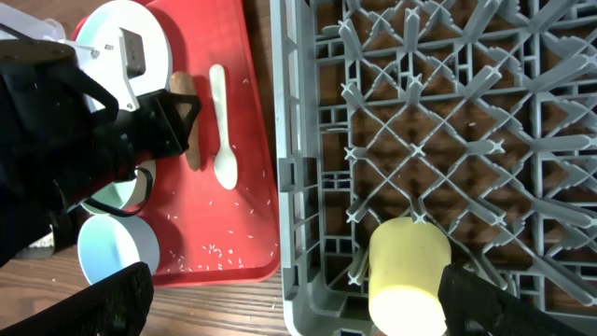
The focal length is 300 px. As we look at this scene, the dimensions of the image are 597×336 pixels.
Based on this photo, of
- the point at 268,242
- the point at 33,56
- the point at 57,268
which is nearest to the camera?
the point at 33,56

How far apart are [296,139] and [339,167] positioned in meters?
0.076

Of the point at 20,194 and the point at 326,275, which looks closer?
the point at 20,194

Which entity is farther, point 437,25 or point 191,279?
point 191,279

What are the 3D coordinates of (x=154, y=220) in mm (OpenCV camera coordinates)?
(-202, 76, 432)

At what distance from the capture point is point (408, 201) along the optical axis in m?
0.315

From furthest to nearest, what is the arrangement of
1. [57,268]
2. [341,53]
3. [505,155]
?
[57,268]
[341,53]
[505,155]

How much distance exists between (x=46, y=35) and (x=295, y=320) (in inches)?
21.40

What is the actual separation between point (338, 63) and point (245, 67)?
116mm

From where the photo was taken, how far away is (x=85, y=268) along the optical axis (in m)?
0.421

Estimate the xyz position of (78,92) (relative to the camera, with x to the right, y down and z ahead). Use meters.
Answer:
(-0.154, -0.053, 0.213)

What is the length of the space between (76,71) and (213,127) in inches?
7.51

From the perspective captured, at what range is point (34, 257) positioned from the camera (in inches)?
19.42

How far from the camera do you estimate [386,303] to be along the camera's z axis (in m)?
0.227

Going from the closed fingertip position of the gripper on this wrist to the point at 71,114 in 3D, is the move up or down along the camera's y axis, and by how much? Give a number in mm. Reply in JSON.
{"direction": "up", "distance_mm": 72}

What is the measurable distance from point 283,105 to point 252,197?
156mm

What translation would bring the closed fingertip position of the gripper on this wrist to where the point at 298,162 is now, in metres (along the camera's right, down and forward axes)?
(0.004, -0.039, 0.193)

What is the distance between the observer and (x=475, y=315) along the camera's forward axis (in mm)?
77

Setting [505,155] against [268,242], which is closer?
[505,155]

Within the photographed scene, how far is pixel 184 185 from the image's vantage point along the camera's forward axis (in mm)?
411

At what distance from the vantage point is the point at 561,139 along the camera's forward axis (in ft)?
0.787

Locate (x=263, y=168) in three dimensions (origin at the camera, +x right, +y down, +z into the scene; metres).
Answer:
(-0.039, 0.001, 0.369)

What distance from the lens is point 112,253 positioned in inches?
17.58

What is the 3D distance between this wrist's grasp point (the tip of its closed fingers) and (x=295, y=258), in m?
0.191

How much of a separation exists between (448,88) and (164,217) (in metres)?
0.389

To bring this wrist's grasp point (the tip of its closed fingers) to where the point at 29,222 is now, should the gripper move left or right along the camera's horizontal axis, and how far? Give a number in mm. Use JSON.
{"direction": "left", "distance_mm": 179}

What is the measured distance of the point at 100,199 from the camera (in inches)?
16.79
